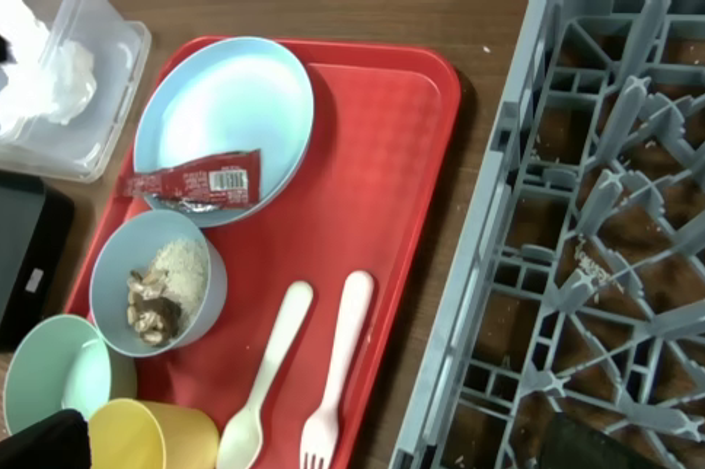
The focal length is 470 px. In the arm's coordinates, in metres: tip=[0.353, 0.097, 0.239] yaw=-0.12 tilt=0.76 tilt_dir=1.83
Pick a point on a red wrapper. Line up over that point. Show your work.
Red wrapper: pixel (213, 182)
Where the gripper would land: (414, 408)
Gap right in the picture ≈ -0.173 m
Gap up in the picture ≈ 0.178 m
Picture right, in the arm's axes = (cos(yaw), sin(yaw)) = (cos(-0.12), sin(-0.12)) = (0.993, -0.120)
Picture up, in the arm's axes = (-sin(yaw), cos(yaw)) = (0.120, 0.993)
Move = gap right * picture right + gap up * picture up = -0.173 * (0.993, -0.120) + 0.178 * (0.120, 0.993) = (-0.150, 0.198) m
Target = tip + move = (0.353, 0.097) + (-0.150, 0.198) = (0.203, 0.295) m
Length of the move = sqrt((-0.150)^2 + 0.198^2) = 0.248 m
Lined up before moving (within 0.02 m)? 0.248 >= 0.02, so no
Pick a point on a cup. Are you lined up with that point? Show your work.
Cup: pixel (142, 437)
Where the gripper would land: (414, 408)
Gap right in the picture ≈ -0.212 m
Gap up in the picture ≈ -0.028 m
Picture right, in the arm's axes = (cos(yaw), sin(yaw)) = (cos(-0.12), sin(-0.12)) = (0.993, -0.120)
Picture up, in the arm's axes = (-sin(yaw), cos(yaw)) = (0.120, 0.993)
Move = gap right * picture right + gap up * picture up = -0.212 * (0.993, -0.120) + (-0.028) * (0.120, 0.993) = (-0.214, -0.002) m
Target = tip + move = (0.353, 0.097) + (-0.214, -0.002) = (0.139, 0.095) m
Length of the move = sqrt((-0.214)^2 + (-0.002)^2) = 0.214 m
Lined up (within 0.02 m)? 0.214 >= 0.02, so no
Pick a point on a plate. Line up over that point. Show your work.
Plate: pixel (229, 104)
Where the gripper would land: (414, 408)
Gap right in the picture ≈ -0.172 m
Gap up in the picture ≈ 0.264 m
Picture right, in the arm's axes = (cos(yaw), sin(yaw)) = (cos(-0.12), sin(-0.12)) = (0.993, -0.120)
Picture up, in the arm's axes = (-sin(yaw), cos(yaw)) = (0.120, 0.993)
Move = gap right * picture right + gap up * picture up = -0.172 * (0.993, -0.120) + 0.264 * (0.120, 0.993) = (-0.139, 0.283) m
Target = tip + move = (0.353, 0.097) + (-0.139, 0.283) = (0.214, 0.380) m
Length of the move = sqrt((-0.139)^2 + 0.283^2) = 0.315 m
Lined up before moving (within 0.02 m)? 0.315 >= 0.02, so no
